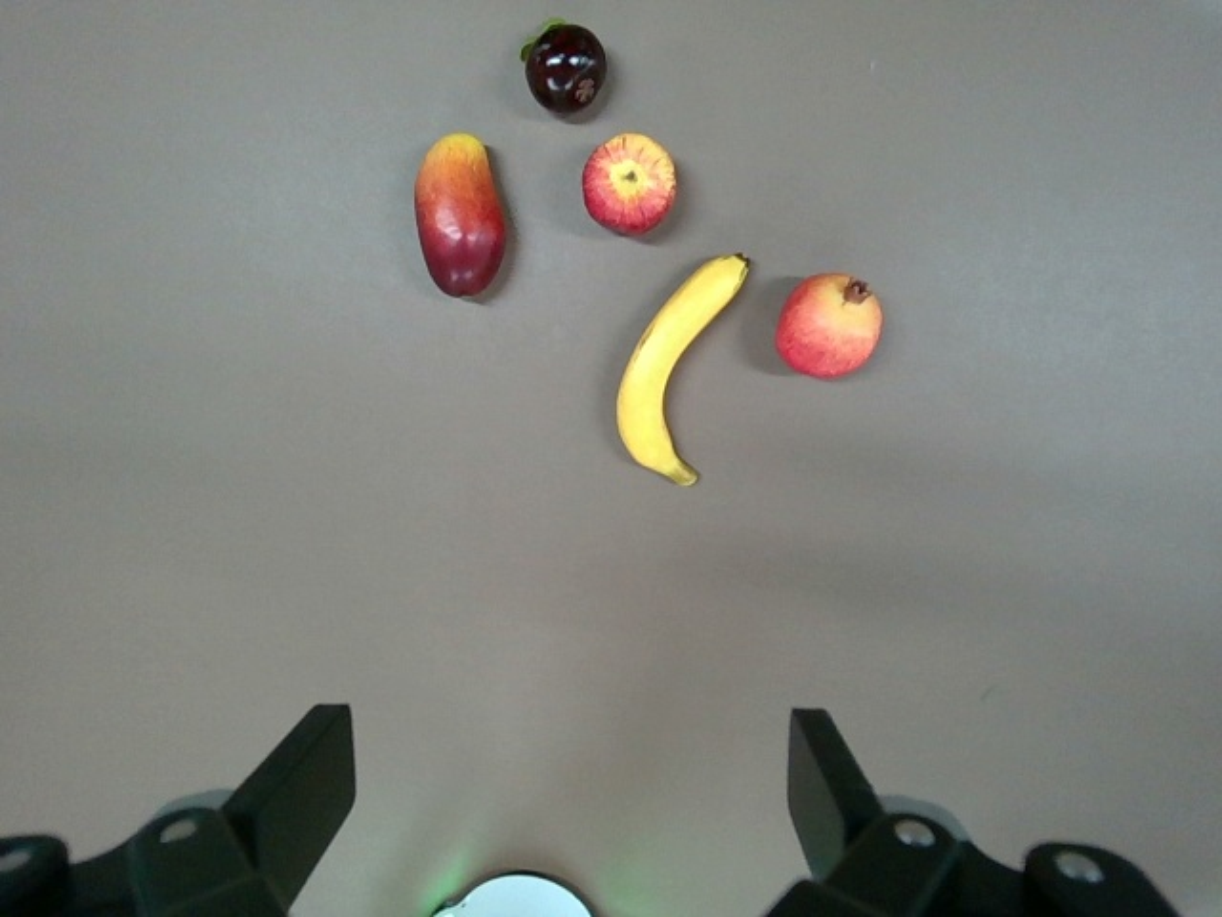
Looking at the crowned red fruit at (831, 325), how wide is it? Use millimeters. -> 74 mm
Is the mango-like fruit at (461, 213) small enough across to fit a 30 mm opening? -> no
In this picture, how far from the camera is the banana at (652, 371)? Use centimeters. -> 58.6 cm
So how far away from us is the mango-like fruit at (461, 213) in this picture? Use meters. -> 0.554 m
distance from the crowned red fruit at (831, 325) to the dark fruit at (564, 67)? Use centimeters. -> 27.0 cm
